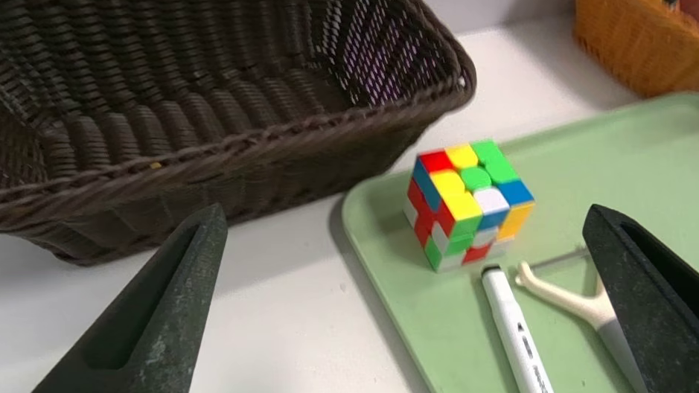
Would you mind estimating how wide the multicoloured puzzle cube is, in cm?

7.7 centimetres

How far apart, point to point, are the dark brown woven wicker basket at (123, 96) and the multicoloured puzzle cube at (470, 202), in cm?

27.5 centimetres

